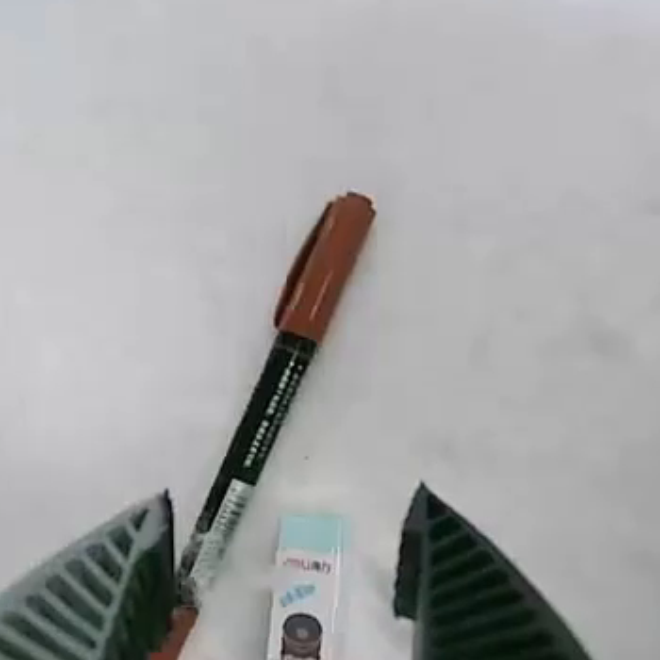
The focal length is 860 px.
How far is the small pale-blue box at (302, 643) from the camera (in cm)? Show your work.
Real size ≈ 1.6 cm
Endpoints: (268, 641), (338, 647)
Size in the image = √((338 − 268)² + (647 − 641)²) = 70 px
Depth = focal length × real size / size in the image = 860 × 1.6 / 70 = 19.7 cm
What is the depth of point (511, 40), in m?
0.21
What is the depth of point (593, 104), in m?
0.20
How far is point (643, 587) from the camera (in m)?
0.19
